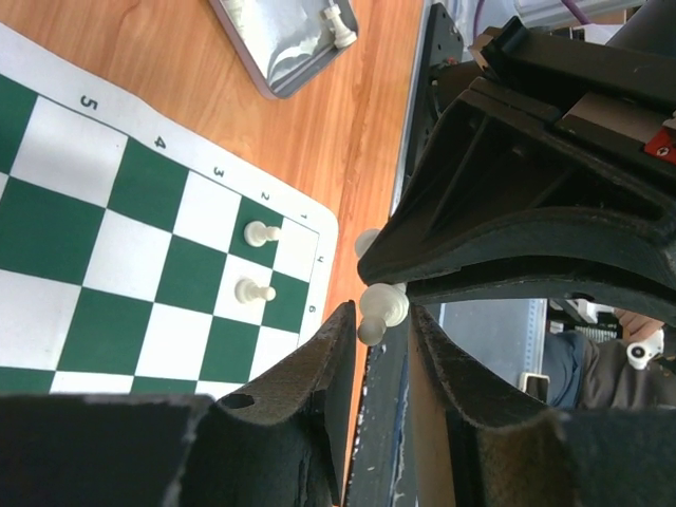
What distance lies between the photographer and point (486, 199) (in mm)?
147

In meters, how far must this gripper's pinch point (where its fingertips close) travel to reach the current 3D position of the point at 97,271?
0.14

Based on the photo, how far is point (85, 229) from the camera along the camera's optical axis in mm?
218

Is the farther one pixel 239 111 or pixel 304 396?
pixel 239 111

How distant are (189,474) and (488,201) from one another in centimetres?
13.2

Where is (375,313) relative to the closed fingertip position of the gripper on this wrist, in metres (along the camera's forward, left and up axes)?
(0.016, 0.000, -0.003)

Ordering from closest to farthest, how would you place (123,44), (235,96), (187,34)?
(123,44)
(187,34)
(235,96)

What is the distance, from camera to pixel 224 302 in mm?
278

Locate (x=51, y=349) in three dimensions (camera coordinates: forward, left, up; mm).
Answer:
(208, 122, -41)

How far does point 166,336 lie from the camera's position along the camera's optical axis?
249 mm

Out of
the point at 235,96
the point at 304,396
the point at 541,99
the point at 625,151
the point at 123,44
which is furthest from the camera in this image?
the point at 235,96

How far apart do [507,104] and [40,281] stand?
198 millimetres

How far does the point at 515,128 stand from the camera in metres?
0.13

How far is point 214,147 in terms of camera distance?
0.893 feet

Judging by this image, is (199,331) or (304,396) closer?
(304,396)

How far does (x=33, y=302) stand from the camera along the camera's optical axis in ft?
0.67

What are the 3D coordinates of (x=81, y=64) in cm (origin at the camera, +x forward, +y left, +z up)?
(21.9, 11.5, 8.5)

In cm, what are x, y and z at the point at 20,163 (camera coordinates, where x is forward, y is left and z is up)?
(20.0, 12.9, 3.7)

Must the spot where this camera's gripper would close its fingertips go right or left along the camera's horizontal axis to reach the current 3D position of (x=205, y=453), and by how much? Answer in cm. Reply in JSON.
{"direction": "left", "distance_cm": 2.4}

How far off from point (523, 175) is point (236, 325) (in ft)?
0.66

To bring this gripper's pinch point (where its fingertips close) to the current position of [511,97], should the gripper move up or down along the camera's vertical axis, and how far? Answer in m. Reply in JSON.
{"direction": "up", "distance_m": 0.068}

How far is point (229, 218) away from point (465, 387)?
0.22 meters

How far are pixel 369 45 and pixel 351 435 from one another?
330 mm

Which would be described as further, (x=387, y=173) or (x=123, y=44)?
(x=387, y=173)

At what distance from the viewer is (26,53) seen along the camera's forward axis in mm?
201

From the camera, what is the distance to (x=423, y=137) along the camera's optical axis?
0.45m

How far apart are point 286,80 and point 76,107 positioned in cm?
13.9
